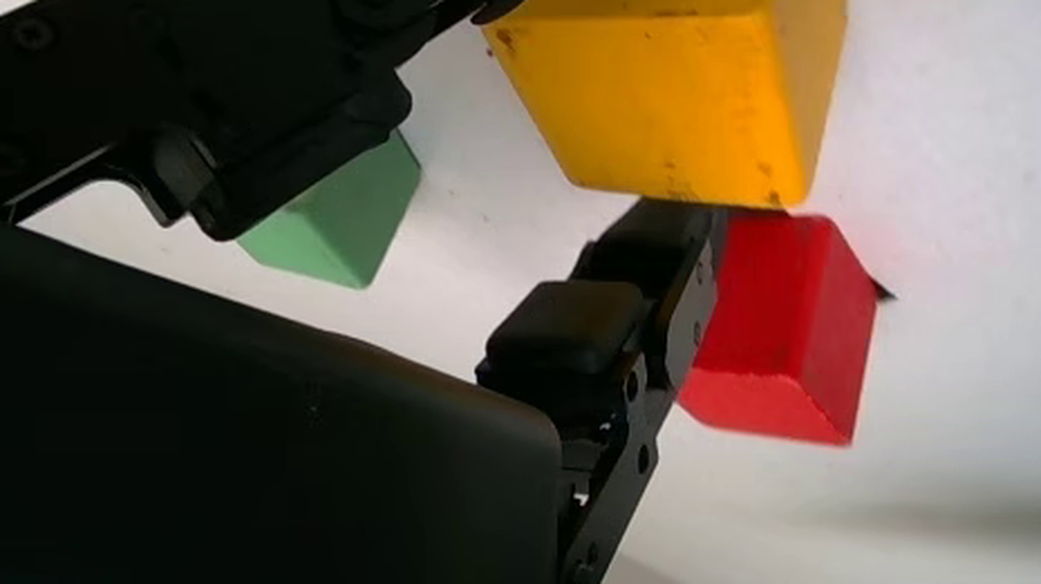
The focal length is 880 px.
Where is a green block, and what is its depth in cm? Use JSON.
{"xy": [327, 233], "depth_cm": 26.0}
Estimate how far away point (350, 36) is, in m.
0.090
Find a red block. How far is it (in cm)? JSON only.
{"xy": [782, 356], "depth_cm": 22.2}
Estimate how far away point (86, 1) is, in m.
0.076
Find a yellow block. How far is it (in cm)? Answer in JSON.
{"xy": [672, 66], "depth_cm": 13.0}
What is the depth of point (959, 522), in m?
0.436
